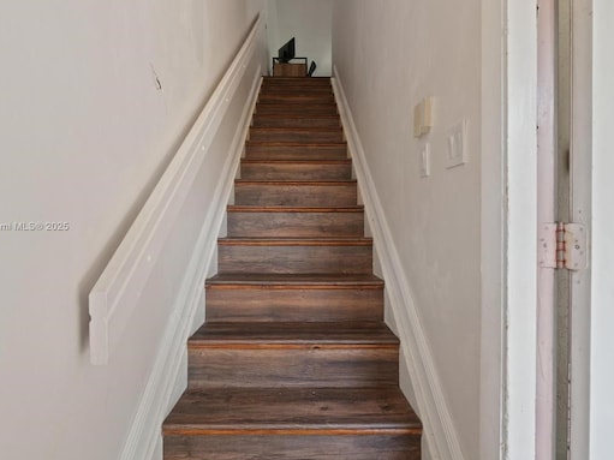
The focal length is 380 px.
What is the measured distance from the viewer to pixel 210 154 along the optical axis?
180cm

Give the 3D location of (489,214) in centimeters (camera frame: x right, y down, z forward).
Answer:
(39, -3, 82)

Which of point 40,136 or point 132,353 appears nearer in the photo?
point 40,136

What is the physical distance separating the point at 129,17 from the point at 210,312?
1092 mm

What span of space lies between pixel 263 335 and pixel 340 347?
0.28 m

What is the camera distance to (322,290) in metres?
1.59

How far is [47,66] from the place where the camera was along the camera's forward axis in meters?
0.65

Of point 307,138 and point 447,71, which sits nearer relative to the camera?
point 447,71

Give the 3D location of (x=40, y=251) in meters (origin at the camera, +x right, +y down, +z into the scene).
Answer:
(-0.45, 0.04, 0.64)

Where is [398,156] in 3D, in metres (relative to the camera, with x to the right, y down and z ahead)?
(0.35, -0.28, 1.49)

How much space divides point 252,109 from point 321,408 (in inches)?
100

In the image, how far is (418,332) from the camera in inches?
49.4

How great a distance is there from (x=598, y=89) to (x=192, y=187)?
128 centimetres

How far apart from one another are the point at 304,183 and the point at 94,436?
161 cm

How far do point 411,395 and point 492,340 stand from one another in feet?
1.72

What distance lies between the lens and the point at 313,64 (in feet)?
19.9

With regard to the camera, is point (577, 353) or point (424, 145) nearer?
point (577, 353)

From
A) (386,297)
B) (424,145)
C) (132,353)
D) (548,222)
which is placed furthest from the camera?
(386,297)

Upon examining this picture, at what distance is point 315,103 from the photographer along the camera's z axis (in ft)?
11.1

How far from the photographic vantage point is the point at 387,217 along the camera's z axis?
5.43 feet

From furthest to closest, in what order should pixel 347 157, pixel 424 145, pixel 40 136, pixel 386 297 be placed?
pixel 347 157
pixel 386 297
pixel 424 145
pixel 40 136

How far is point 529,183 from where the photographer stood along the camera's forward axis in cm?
78

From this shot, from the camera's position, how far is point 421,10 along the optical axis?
4.06 feet
